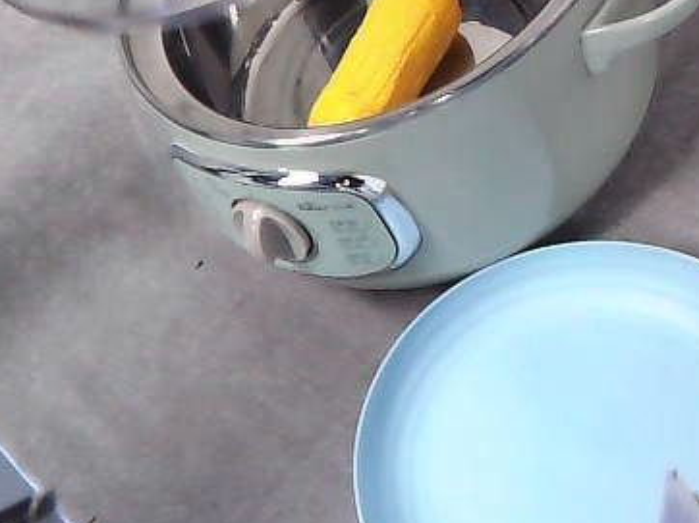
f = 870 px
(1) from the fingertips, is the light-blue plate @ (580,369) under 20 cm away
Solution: No
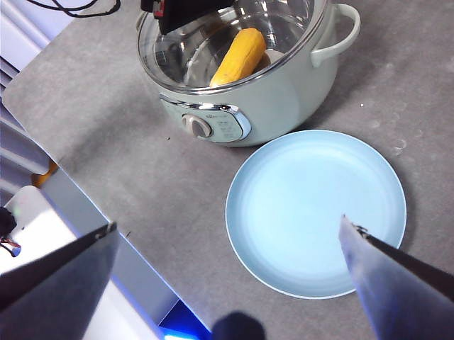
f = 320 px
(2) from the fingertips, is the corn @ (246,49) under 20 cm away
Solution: No
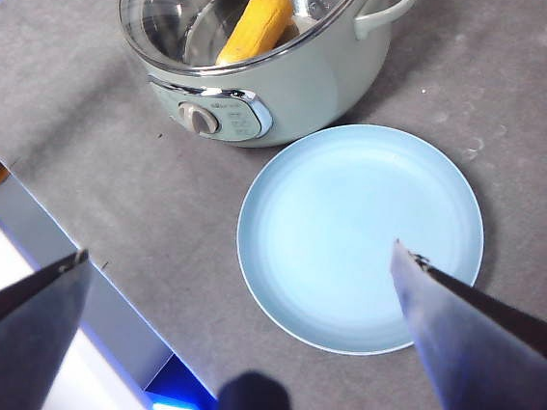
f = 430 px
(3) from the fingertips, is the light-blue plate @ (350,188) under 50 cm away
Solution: Yes
